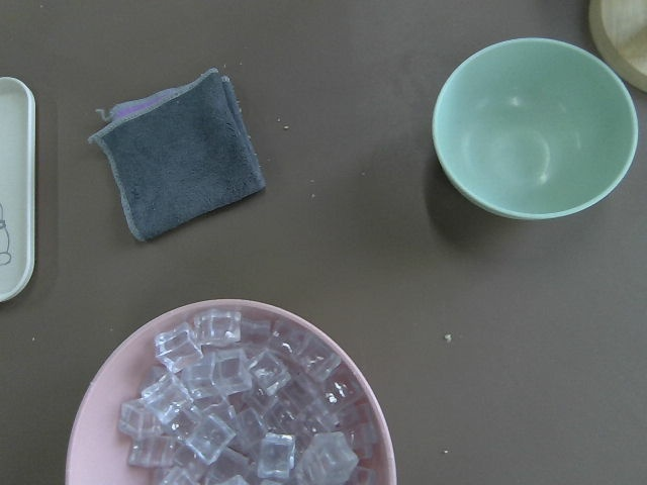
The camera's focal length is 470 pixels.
the ice at (178, 351) distance from viewpoint (meters):
0.305
breadth of the ice at (178, 351) (meters):
0.025
the pale green bowl at (536, 121) z distance from camera (meters):
0.366
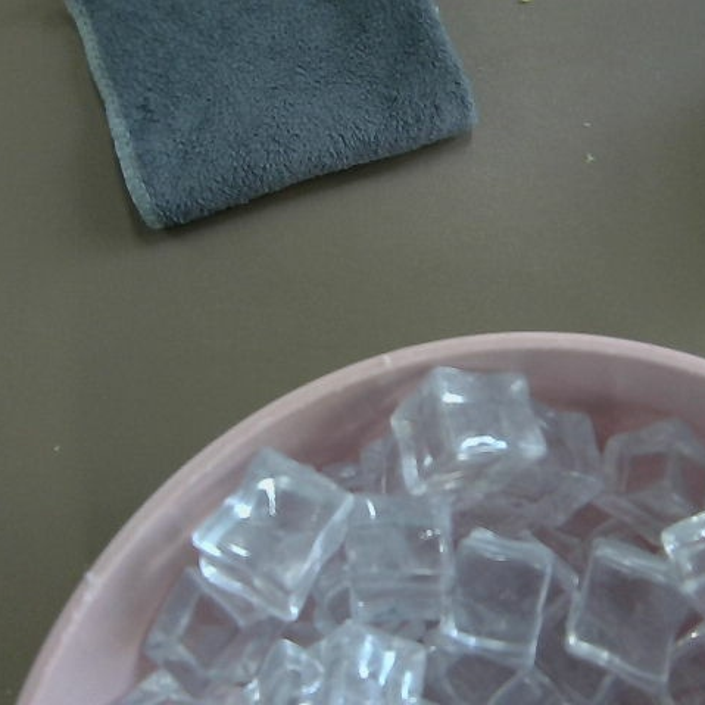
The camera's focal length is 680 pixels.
the ice at (267, 542) distance from viewpoint (meters):
0.142
